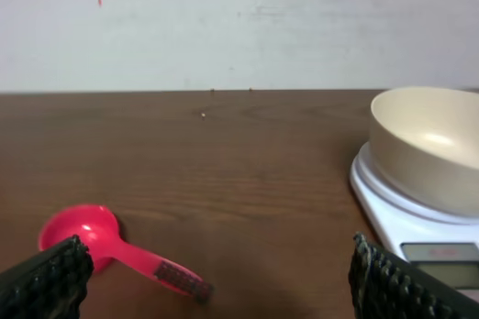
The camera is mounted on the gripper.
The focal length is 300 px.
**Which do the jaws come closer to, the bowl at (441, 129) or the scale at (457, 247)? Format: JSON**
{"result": "scale"}

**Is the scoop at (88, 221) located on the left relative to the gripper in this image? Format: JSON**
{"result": true}

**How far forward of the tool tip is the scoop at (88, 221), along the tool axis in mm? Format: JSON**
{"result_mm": 158}

